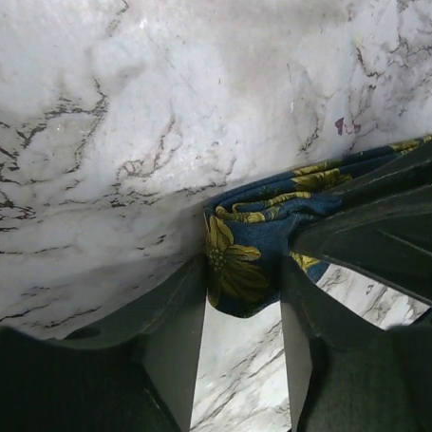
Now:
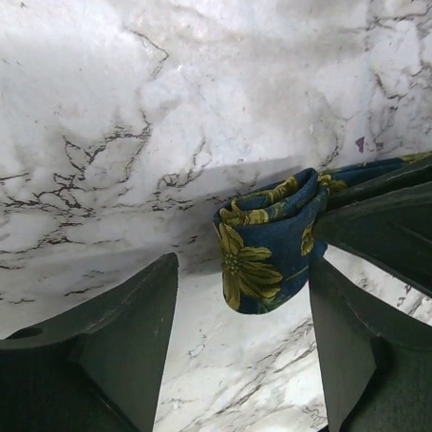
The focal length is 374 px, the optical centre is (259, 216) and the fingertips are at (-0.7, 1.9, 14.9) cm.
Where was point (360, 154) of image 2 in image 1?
[339, 136]
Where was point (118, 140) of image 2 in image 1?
[63, 116]
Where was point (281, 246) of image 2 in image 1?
[270, 248]
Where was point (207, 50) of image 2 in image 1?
[177, 4]
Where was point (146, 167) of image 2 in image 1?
[102, 152]
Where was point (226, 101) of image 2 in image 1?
[199, 70]
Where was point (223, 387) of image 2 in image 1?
[196, 401]
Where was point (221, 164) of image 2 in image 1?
[194, 148]
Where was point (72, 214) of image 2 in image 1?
[2, 215]
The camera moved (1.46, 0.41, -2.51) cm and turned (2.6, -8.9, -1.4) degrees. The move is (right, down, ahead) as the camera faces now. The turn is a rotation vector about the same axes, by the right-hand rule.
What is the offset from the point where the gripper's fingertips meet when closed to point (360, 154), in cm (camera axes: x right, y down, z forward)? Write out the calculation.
In image 1: (339, 136)
Lens distortion: small
With the camera's turn undone = (339, 136) rotated by (-2.6, 8.9, 1.4) degrees = (403, 153)
Disparity in x = 403 − 360 = 43 px
Pixels from centre = 403 − 259 = 144 px
Depth = (focal length × move right − pixels from centre × move ahead) / disparity = (374 × 1.46 − 144 × (-2.51)) / 43 = (546.04 − (-361.44)) / 43 = 907.48 / 43 = 21.1 cm
Right of the camera = (x − centre x) × depth / focal length = (360 − 259) × 21.1 / 374 = 5.7 cm
Down from the camera = (y − centre y) × depth / focal length = (154 − 216) × 21.1 / 374 = -3.5 cm
Offset = (right, down, depth) − fingertips = (5.7, -3.5, 21.1) − (-0.7, 1.9, 14.9) = (6.4, -5.4, 6.2) cm
Would the fingertips close on that exact spot? no
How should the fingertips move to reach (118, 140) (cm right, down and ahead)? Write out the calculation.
In image 1: (63, 116)
Lens distortion: small
With the camera's turn undone = (63, 116) rotated by (-2.6, 8.9, 1.4) degrees = (136, 136)
Disparity in x = 136 − 118 = 18 px
Pixels from centre = 136 − 259 = -123 px
Depth = (focal length × move right − pixels from centre × move ahead) / disparity = (374 × 1.46 − (-123) × (-2.51)) / 18 = (546.04 − 308.73) / 18 = 237.31 / 18 = 13.2 cm
Right of the camera = (x − centre x) × depth / focal length = (118 − 259) × 13.2 / 374 = -5.0 cm
Down from the camera = (y − centre y) × depth / focal length = (140 − 216) × 13.2 / 374 = -2.7 cm
Offset = (right, down, depth) − fingertips = (-5.0, -2.7, 13.2) − (-0.7, 1.9, 14.9) = (-4.3, -4.6, -1.7) cm
Would the fingertips close on that exact spot? no
